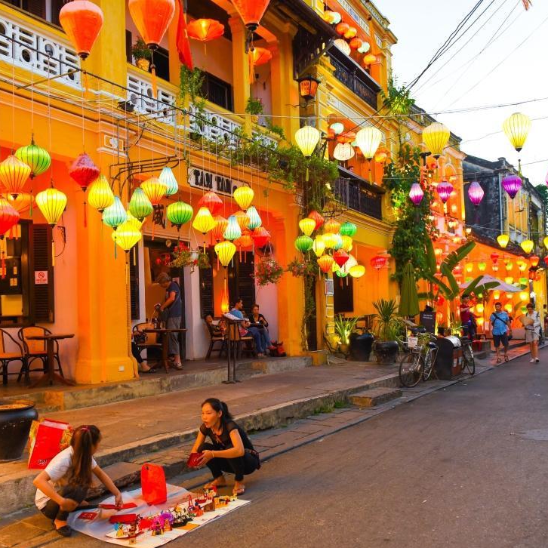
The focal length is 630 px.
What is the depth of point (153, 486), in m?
5.633
